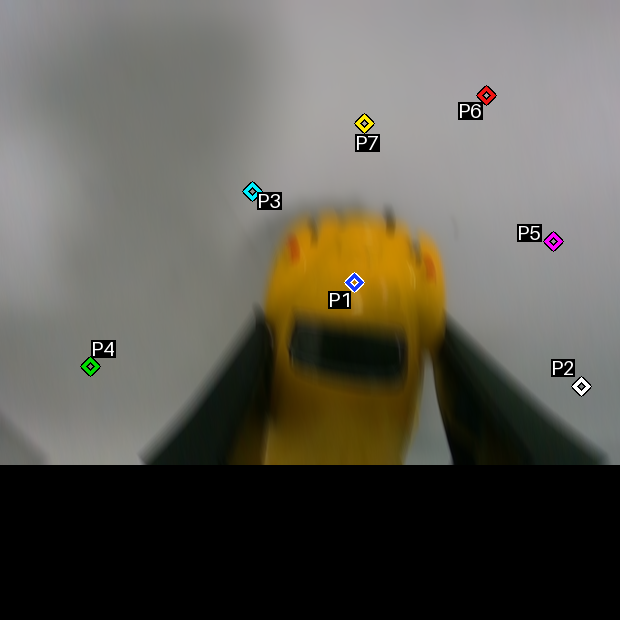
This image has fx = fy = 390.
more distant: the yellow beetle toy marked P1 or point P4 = Point P4
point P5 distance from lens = 0.111 m
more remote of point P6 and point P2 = Point P2
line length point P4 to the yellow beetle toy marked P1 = 0.139 m
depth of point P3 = 0.118 m
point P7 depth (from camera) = 0.105 m
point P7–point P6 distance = 0.031 m
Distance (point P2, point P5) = 0.059 m
